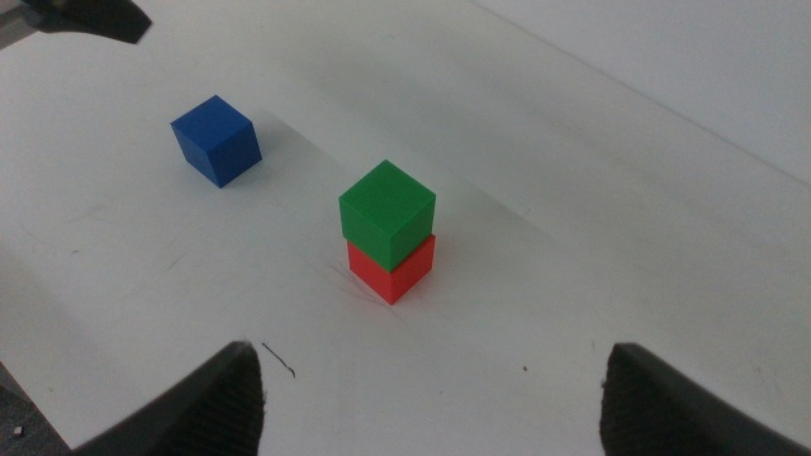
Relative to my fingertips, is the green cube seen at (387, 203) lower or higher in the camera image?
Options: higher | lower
higher

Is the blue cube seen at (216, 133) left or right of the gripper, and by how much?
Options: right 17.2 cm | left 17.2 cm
left 17.2 cm

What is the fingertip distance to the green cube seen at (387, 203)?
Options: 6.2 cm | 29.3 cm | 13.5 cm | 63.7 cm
29.3 cm

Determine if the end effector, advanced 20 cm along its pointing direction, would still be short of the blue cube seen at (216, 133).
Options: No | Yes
Yes

